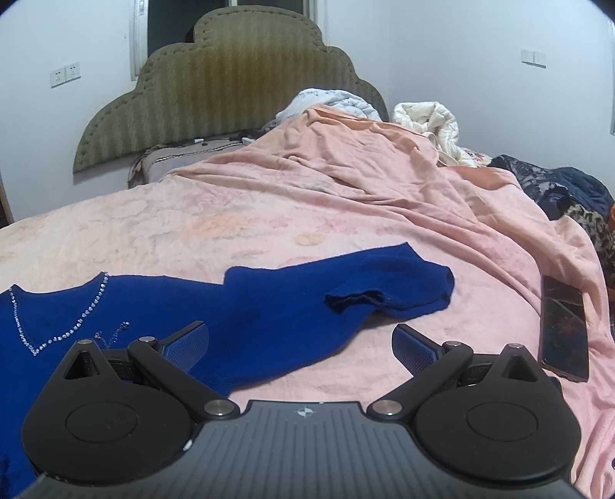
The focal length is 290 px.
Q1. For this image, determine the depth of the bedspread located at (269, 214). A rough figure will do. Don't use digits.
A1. eighteen inches

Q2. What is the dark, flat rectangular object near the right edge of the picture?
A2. A smartphone

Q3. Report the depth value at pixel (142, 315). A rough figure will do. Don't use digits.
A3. ten inches

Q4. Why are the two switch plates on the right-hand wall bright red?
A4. They aren't red; the switch plates on the right-hand wall are white.

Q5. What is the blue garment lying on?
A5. The blue garment is lying on the pink bedding on the bed.

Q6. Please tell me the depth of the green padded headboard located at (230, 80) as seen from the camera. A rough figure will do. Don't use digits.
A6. fifty-one inches

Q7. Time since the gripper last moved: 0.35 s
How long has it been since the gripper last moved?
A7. 0.35 s

